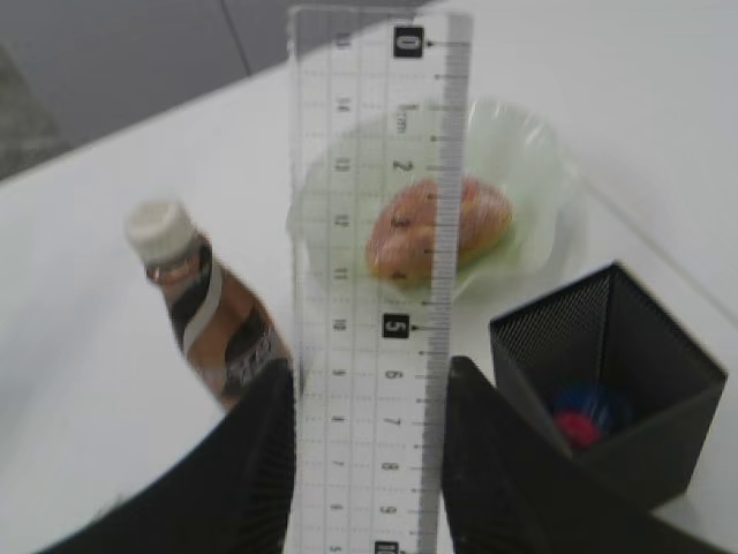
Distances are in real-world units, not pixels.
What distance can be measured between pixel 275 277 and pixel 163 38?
802 millimetres

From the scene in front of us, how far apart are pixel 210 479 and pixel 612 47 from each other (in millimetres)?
639

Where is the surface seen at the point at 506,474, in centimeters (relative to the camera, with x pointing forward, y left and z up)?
(7.6, -1.8, -2.9)

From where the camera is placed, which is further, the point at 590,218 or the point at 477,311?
the point at 590,218

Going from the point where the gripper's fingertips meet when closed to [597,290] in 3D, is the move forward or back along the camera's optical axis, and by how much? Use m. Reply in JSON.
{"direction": "forward", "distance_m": 0.167}

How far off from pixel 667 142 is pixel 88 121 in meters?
1.097

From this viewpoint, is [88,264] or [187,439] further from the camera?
[88,264]

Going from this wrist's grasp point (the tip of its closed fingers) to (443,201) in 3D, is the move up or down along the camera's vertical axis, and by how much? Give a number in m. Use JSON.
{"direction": "up", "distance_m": 0.035}

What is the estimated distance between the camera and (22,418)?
1.467 ft

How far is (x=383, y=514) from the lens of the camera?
0.115m

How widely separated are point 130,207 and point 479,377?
0.583 m

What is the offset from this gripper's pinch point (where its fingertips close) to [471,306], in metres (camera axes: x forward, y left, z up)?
(0.298, -0.075, -0.013)

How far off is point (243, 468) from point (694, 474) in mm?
319

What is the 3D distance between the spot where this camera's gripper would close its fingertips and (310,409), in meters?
0.016

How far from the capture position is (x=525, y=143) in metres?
0.471

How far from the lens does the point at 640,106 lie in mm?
527

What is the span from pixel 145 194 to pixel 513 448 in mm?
606

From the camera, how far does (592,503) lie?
2.71 inches

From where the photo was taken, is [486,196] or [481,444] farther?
[486,196]

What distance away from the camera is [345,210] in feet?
0.337

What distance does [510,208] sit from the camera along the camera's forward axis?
1.427 ft

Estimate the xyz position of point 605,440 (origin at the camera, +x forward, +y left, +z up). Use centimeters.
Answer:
(23.4, -9.6, -7.6)

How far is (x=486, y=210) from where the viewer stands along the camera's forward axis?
0.410 metres

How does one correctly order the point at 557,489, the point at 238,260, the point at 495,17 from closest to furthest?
1. the point at 557,489
2. the point at 238,260
3. the point at 495,17

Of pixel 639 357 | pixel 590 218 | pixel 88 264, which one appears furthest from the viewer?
pixel 88 264

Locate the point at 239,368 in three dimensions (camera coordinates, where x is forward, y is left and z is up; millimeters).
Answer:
(348, 81, -70)

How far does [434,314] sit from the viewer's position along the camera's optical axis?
10.6cm
